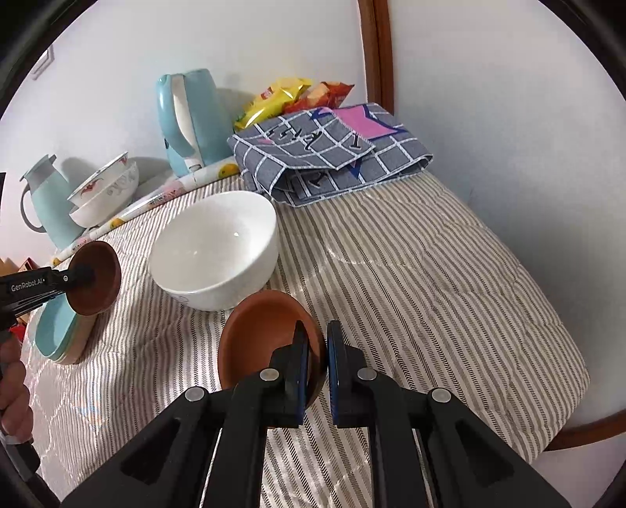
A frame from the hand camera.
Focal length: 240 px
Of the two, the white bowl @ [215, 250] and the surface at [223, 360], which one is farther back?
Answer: Of the white bowl @ [215, 250] and the surface at [223, 360], the camera is farther from the white bowl @ [215, 250].
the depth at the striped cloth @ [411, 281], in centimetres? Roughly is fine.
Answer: The depth of the striped cloth @ [411, 281] is 21 centimetres.
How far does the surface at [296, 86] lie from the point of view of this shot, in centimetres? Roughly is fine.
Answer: Seen from the camera, the surface at [296, 86] lies at a depth of 36 centimetres.
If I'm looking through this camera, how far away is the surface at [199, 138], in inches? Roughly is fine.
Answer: The z-distance from the camera to the surface at [199, 138] is 13 inches.
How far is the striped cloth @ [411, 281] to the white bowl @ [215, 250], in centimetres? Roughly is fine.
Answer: The straight-line distance between the striped cloth @ [411, 281] and the white bowl @ [215, 250] is 19 centimetres.
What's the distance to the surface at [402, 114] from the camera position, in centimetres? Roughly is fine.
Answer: From the viewpoint of this photo, the surface at [402, 114] is 47 centimetres away.
